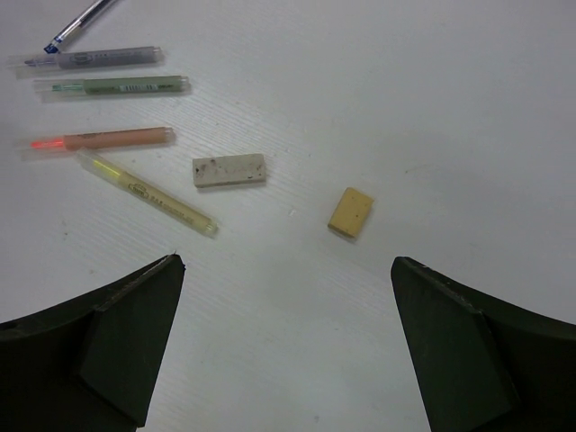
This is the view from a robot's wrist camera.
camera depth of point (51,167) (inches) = 11
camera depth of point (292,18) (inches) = 12
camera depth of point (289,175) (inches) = 11
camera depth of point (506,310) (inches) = 3
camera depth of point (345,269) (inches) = 10
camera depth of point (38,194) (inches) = 10
